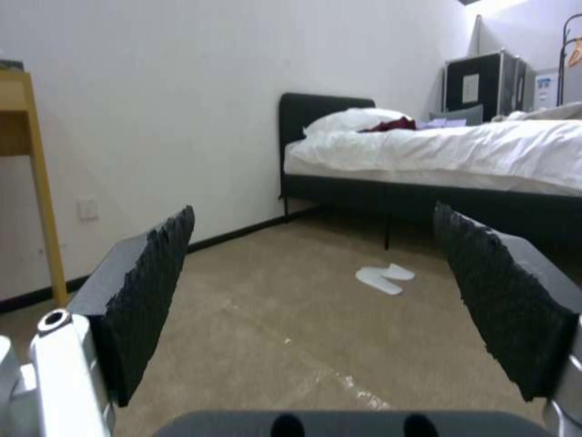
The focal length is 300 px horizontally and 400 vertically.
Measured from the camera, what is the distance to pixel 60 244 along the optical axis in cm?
157.6

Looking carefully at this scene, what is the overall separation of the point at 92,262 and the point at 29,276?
0.271 meters

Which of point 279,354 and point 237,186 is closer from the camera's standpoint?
point 279,354

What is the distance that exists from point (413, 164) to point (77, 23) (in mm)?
1894

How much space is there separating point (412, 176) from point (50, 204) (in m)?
1.744

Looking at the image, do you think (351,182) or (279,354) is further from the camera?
(351,182)

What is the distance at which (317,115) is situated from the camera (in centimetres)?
273.9

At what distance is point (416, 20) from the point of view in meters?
3.943

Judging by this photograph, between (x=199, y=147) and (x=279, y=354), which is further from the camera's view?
(x=199, y=147)

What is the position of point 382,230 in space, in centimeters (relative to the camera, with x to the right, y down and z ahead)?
(69.4, 7.0, 226.6)

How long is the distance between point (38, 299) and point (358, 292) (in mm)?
1641

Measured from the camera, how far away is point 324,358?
1032 mm

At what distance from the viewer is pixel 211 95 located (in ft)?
6.811

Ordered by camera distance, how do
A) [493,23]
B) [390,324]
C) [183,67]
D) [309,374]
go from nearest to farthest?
[309,374] → [390,324] → [183,67] → [493,23]

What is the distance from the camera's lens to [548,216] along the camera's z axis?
51.52 inches

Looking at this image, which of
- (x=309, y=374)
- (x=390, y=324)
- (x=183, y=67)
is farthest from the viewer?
(x=183, y=67)

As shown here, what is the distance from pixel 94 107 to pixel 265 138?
3.902ft

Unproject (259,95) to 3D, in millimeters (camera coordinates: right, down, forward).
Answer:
(-251, -733, 2352)

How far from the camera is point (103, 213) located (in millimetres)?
1701

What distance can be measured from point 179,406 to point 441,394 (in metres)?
0.771

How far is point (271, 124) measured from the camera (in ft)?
8.079

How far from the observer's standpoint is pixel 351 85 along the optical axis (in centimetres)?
314.8

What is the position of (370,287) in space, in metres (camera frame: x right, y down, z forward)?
(0.392, 0.259, 1.476)
